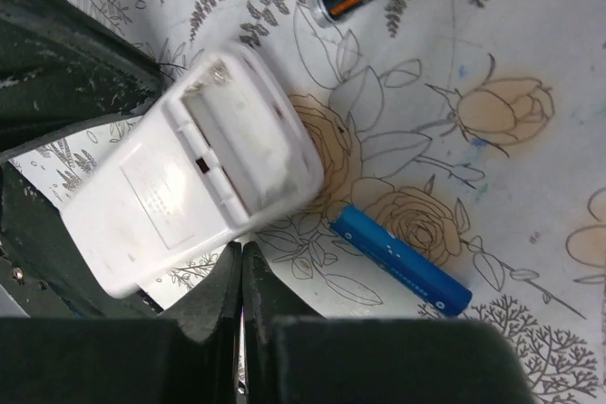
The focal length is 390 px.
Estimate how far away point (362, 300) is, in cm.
13.3
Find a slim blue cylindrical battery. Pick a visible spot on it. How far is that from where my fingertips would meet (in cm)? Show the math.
Where the fingertips would meet: pixel (242, 250), depth ≈ 14.9 cm
Slim blue cylindrical battery: pixel (400, 260), depth ≈ 11.1 cm
Forward = object depth − fingertip depth = 11.1 − 14.9 = -3.8 cm
Right of the fingertips ≈ 4.5 cm
Down from the fingertips ≈ -0.2 cm
Distance = √(forward² + right² + down²) = √((-3.8)² + 4.5² + (-0.2)²) = 5.9 cm
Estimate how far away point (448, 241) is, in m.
0.110
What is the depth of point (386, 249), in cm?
11.2
